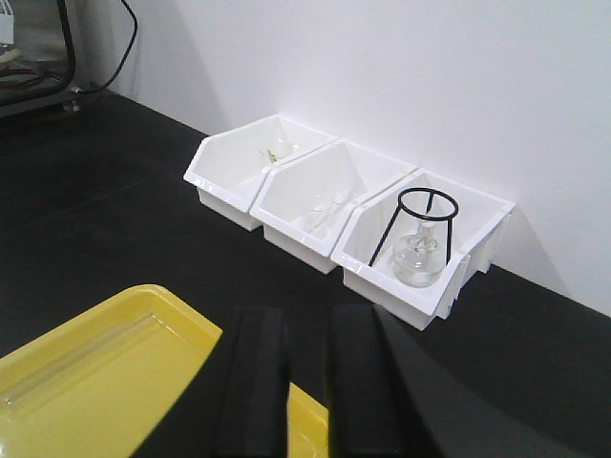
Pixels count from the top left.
estimated depth of the spot at pixel (x=65, y=130) = 1.050 m
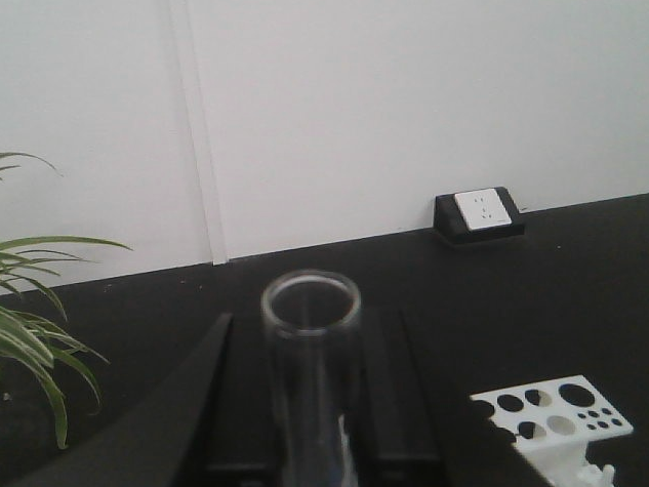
estimated depth of the spot at pixel (x=188, y=83) = 0.788 m
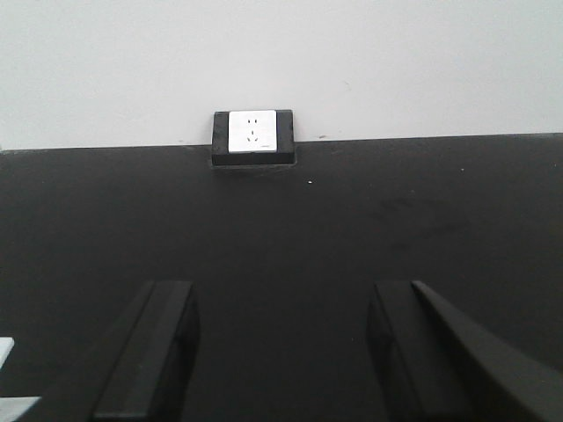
estimated depth of the spot at pixel (x=431, y=298) = 0.101 m
